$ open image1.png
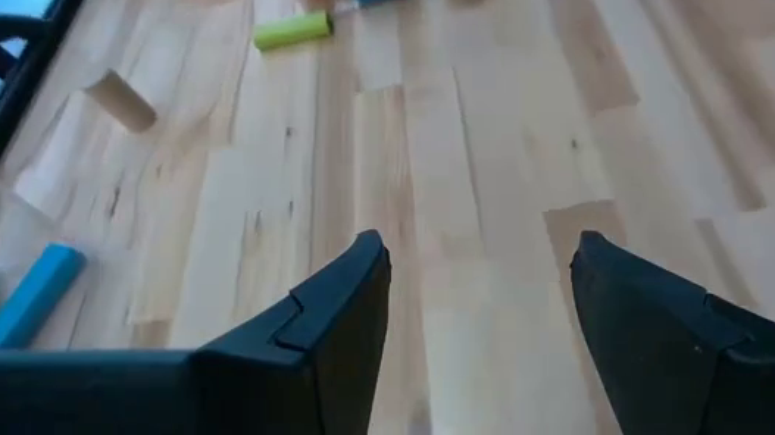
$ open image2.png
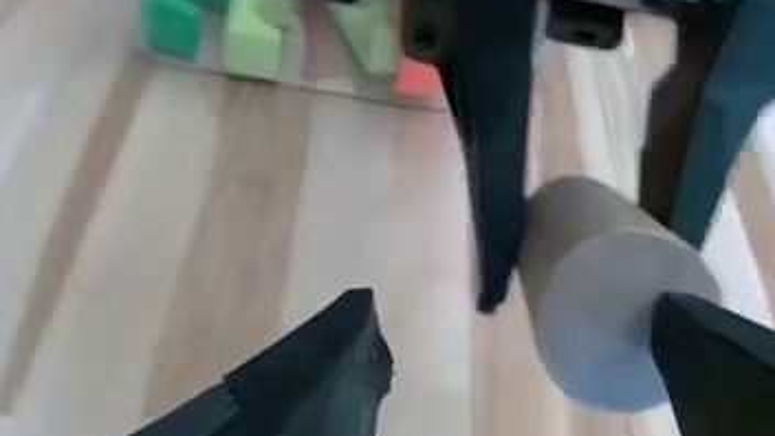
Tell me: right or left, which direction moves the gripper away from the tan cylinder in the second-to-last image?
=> Right
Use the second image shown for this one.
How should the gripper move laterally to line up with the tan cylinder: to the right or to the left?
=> Right
